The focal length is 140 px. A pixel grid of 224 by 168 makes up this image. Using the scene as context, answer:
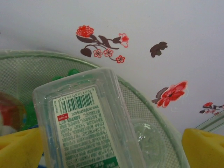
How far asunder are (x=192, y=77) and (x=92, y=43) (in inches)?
11.54

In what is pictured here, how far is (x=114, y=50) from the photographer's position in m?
0.298

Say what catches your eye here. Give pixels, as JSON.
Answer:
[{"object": "clear plastic bottle", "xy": [87, 115]}]

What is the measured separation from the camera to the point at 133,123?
22.8 centimetres

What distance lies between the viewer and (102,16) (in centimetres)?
24.9

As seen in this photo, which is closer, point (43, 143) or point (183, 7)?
point (43, 143)

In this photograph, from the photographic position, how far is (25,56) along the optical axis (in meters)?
0.166

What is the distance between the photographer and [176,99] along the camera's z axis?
1.442 ft

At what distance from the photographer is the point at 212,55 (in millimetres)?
338

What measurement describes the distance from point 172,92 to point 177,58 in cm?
12.3

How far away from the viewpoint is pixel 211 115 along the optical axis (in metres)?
0.533

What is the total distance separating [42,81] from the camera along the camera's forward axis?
0.207 meters

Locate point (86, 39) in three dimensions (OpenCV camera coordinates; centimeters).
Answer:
(-5.1, -9.0, 27.4)

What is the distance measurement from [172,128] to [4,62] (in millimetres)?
222

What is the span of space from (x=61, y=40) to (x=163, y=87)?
0.292 metres

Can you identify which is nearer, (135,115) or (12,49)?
(135,115)

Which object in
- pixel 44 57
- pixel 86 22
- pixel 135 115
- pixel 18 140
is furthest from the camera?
pixel 86 22

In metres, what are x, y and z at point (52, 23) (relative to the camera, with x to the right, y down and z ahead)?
(-0.108, -0.109, 0.247)
